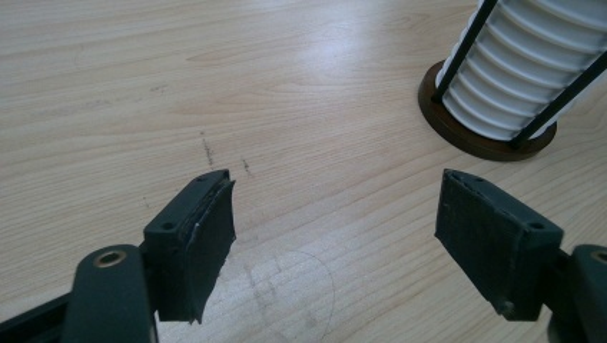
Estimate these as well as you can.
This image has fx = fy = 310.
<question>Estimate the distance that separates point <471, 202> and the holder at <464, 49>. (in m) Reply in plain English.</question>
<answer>In the real scene, point <471, 202> and the holder at <464, 49> are separated by 0.160 meters, point to point.</answer>
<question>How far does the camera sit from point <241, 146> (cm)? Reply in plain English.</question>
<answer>Along the camera's viewing axis, point <241, 146> is 21.2 centimeters out.</answer>
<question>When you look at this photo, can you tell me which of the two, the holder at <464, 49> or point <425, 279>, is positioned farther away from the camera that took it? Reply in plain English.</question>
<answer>Of the holder at <464, 49> and point <425, 279>, the one farther from the camera is the holder at <464, 49>.</answer>
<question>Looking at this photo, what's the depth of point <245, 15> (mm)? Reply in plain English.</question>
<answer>Looking through the camera, point <245, 15> is about 297 millimeters away.</answer>
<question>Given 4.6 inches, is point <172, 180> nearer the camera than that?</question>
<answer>Nope</answer>
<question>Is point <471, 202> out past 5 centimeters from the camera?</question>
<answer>Yep</answer>
